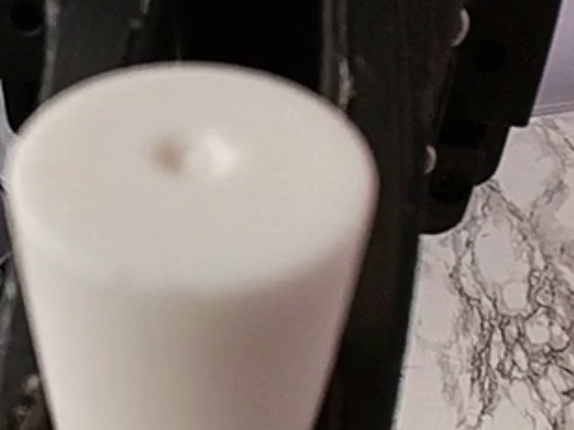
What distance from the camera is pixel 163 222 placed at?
0.120 ft

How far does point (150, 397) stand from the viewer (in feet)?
0.131

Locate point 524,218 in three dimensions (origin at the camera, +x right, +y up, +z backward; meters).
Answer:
(0.243, -0.007, -0.630)

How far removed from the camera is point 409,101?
58 millimetres

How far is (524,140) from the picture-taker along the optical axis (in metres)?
0.716

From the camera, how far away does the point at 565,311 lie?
54.6cm

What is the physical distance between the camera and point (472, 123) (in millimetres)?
118

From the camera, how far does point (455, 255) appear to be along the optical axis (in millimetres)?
607

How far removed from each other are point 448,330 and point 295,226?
540mm

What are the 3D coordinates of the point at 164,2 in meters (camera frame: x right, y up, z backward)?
(-0.012, 0.021, -0.061)

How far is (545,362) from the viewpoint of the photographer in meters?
0.513

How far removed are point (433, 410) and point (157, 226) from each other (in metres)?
0.501

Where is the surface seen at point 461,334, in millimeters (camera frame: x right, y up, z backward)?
(153, -104, -544)

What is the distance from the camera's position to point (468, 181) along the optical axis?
0.117 metres

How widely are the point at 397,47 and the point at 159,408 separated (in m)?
0.039

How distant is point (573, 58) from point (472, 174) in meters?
0.765
